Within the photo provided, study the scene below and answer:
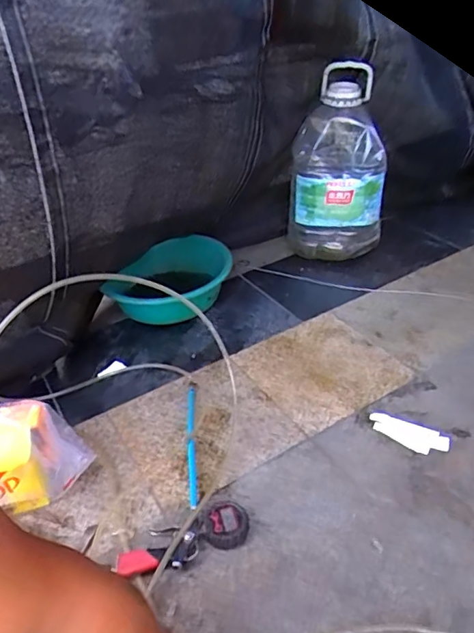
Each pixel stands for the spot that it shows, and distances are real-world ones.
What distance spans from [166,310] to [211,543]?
580mm

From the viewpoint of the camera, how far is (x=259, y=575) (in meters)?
0.75

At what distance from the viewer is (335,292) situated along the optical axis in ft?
4.70

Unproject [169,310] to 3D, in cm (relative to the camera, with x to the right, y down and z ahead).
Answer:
(-16.2, -1.4, 121.3)

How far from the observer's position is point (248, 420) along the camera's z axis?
39.67 inches

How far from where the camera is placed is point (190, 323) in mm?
1267

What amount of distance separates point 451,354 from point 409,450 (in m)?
0.32

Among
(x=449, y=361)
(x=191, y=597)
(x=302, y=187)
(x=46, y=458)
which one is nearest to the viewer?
(x=191, y=597)

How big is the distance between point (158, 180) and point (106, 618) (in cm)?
76.9

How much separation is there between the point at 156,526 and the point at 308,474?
0.27m

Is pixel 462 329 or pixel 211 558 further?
pixel 462 329

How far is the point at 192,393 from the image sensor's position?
1.07 m

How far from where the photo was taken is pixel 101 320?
1.30 meters

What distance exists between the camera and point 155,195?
984 mm

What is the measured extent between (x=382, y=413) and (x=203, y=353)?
423 mm

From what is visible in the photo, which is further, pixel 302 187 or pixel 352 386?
pixel 302 187

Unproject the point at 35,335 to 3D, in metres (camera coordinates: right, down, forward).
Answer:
(-0.416, 0.040, 1.041)

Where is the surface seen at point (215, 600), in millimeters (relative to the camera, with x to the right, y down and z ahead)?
(-31, 410, 727)

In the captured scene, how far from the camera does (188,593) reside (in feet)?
2.42

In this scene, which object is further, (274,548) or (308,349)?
(308,349)

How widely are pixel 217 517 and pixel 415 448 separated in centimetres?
39.3

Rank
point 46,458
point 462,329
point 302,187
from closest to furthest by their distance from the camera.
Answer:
point 46,458 < point 462,329 < point 302,187

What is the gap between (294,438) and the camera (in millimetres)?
964
